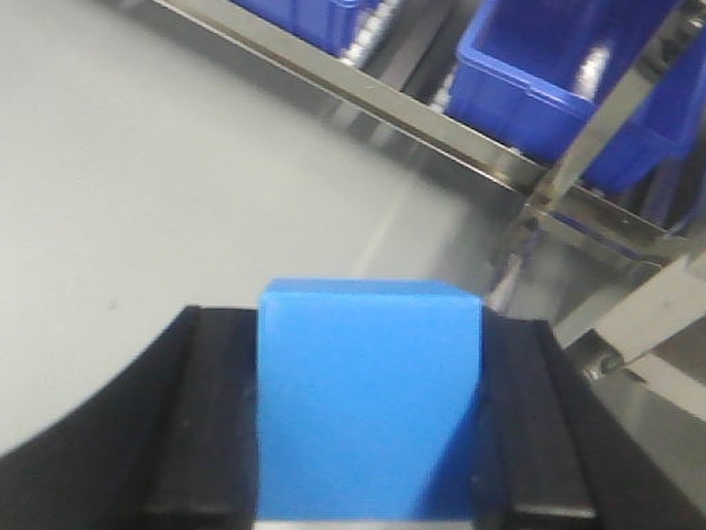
Q1. depth check: the sky-blue matte cube at (370, 408) beyond the floor at (103, 165)?
A1. no

Q2. depth check: the surface at (51, 377) beyond the surface at (562, 428)?
A2. yes

Q3. depth check: the surface at (311, 380) beyond the surface at (274, 35)?
A3. no

Q4. depth check: the surface at (17, 37) beyond the surface at (306, 13)?
A4. yes

Q5. For this image, determine the depth of the surface at (416, 269). (Unit: centimetres) Tell me briefly.
A5. Along the camera's viewing axis, the surface at (416, 269) is 122.4 cm out.

Q6. I'm wondering how far the floor at (103, 165) is from the surface at (306, 13). (Unit: centimetres) Tell me briefly.
A6. The distance from the surface at (306, 13) to the floor at (103, 165) is 45.0 cm.

